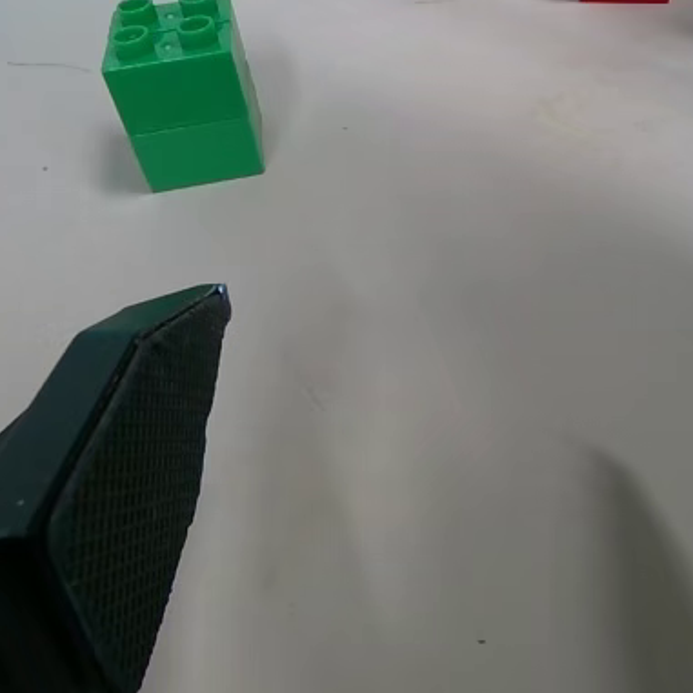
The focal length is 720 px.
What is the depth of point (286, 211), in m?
0.188
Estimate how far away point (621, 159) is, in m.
0.190
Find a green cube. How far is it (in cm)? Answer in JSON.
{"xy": [182, 86], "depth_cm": 17.1}
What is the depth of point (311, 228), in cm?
18.2
